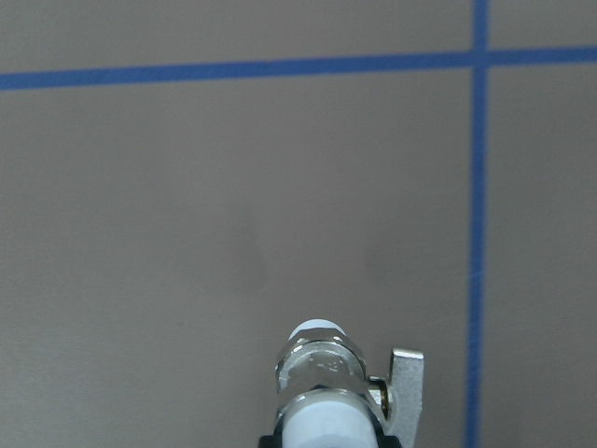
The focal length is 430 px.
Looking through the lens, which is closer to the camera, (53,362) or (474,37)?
(474,37)

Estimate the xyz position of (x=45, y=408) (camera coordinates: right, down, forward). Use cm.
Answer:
(-17.5, 12.6, 29.9)

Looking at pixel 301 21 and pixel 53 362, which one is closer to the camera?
pixel 301 21

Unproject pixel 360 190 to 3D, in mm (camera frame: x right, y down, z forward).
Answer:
(41, -23, 285)

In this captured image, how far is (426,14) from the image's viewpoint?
10.70 inches

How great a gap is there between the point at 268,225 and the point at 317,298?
60 mm

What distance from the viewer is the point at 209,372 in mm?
298

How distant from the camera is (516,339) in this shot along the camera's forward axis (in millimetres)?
300

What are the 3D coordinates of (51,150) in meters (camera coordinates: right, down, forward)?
(-0.158, -0.048, 0.277)

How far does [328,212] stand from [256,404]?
0.470ft

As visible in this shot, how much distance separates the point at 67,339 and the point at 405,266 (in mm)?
234

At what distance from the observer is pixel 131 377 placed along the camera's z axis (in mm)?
297

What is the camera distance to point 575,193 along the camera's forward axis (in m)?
0.289

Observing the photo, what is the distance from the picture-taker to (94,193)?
0.281 metres

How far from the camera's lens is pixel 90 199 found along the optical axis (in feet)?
0.924

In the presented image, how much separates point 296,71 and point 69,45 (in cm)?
14.2

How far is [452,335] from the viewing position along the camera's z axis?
0.299 metres

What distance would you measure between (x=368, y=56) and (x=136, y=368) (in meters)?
0.258

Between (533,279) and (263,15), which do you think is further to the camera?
(533,279)

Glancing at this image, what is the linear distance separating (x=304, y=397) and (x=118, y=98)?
22.0 cm

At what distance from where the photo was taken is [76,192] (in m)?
0.281
